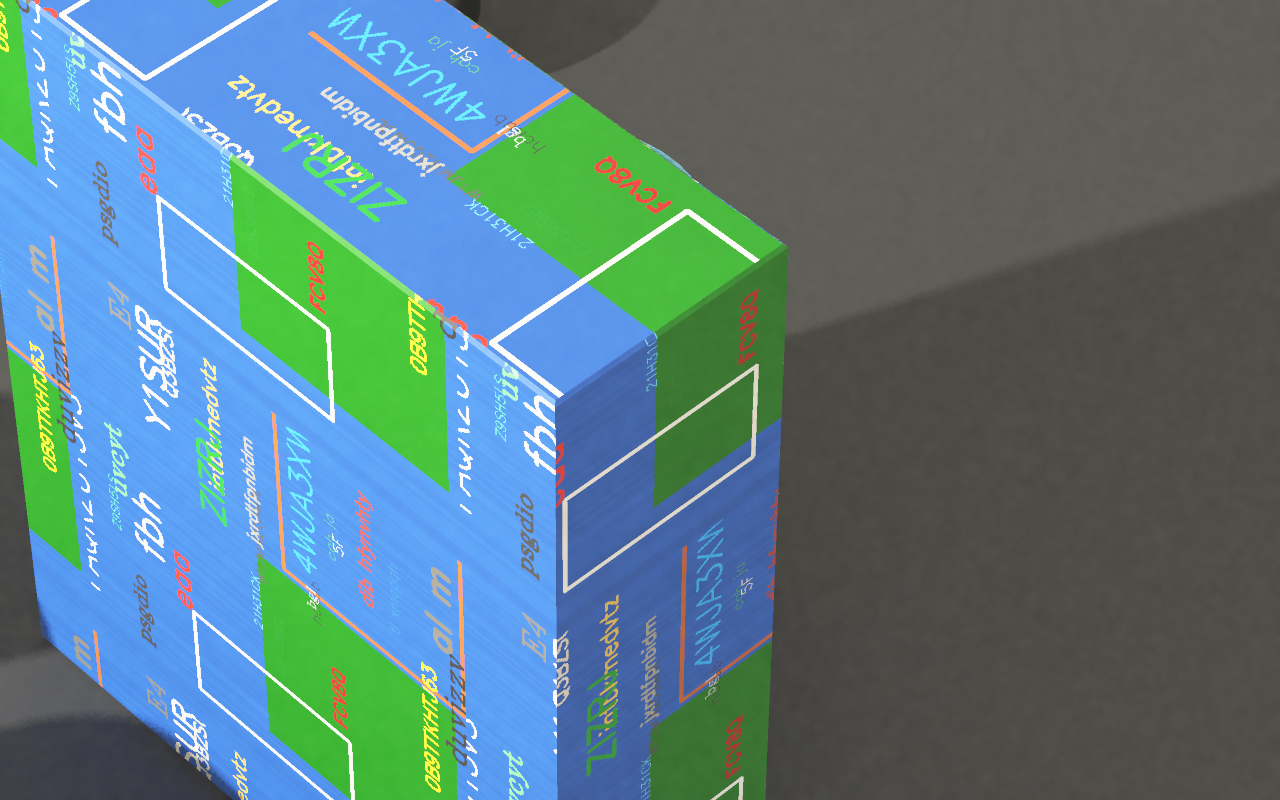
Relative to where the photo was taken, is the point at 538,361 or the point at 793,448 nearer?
the point at 538,361

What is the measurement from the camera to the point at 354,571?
3.214ft

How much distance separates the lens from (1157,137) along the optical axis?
48.51 inches

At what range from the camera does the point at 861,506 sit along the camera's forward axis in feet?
3.759

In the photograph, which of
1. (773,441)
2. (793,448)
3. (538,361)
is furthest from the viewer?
(793,448)

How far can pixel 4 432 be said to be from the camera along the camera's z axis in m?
1.160

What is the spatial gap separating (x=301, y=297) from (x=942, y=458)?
0.854 ft

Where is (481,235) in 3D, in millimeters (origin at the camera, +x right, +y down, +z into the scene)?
(-29, -30, 914)

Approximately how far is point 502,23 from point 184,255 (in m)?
0.308

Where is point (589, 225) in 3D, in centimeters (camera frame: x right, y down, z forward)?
(-0.9, -3.2, 91.6)

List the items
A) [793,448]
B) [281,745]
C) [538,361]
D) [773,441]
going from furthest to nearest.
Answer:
[793,448], [281,745], [773,441], [538,361]

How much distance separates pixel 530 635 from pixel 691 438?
0.049m

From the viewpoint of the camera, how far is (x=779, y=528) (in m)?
1.141

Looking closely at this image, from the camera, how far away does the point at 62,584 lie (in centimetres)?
109.2

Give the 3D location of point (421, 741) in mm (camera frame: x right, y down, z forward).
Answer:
(-44, 69, 997)

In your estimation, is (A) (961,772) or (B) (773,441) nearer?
(B) (773,441)

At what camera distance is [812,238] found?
120.6 centimetres

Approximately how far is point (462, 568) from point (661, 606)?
0.130 ft

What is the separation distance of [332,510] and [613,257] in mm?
96

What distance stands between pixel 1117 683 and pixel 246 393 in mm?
237

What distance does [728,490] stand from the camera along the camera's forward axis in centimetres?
94.7

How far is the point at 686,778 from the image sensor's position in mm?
1000

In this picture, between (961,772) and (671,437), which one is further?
(961,772)
